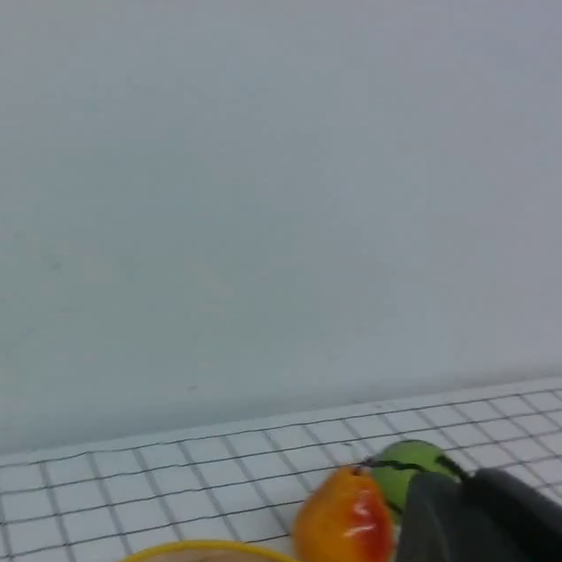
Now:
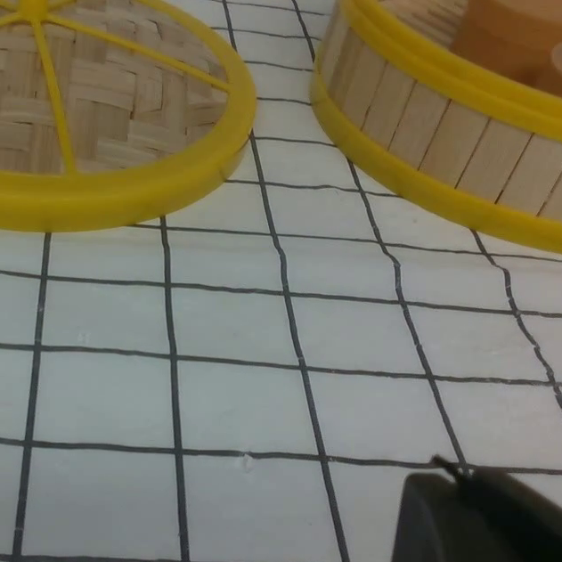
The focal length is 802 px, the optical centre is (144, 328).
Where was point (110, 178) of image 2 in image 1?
out of view
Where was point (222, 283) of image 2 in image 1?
out of view
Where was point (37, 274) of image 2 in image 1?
out of view
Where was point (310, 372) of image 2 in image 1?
out of view
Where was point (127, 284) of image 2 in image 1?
out of view
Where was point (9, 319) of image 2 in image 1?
out of view
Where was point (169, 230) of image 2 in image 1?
out of view
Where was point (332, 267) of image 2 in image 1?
out of view
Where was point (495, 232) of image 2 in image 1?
out of view
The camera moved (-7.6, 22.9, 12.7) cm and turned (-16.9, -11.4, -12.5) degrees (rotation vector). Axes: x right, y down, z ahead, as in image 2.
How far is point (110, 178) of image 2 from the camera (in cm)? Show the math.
In image 1: out of view, so can't triangulate
Depth ~ 34.5 cm
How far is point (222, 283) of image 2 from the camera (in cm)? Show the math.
In image 1: out of view, so can't triangulate
Depth ~ 33.2 cm
